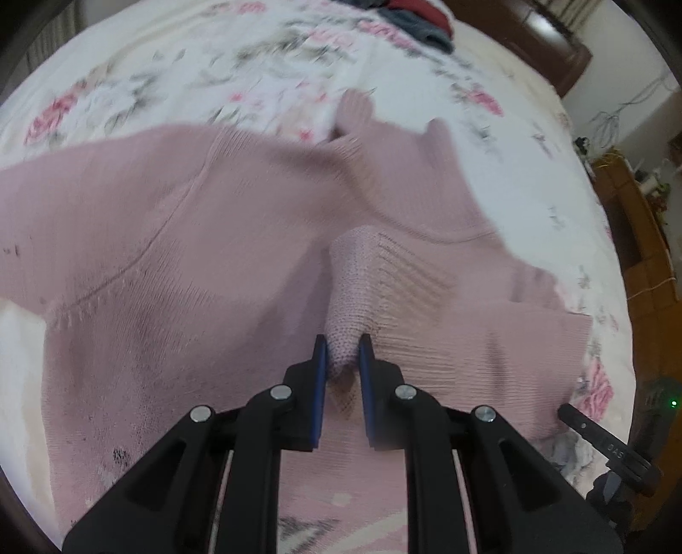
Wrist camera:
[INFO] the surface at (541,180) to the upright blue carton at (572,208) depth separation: No upright blue carton in this image.
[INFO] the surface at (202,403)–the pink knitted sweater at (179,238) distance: 9.7cm.
